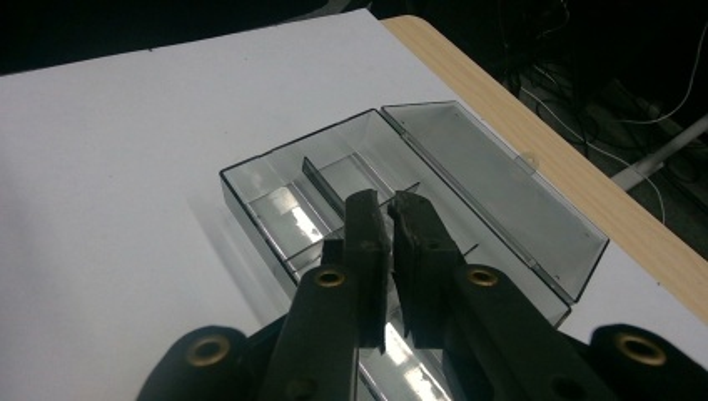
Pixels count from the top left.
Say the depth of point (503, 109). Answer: 39.7cm
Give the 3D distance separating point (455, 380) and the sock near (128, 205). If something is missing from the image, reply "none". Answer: none
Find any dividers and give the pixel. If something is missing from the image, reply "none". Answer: (323, 187)
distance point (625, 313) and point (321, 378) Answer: 29.6cm
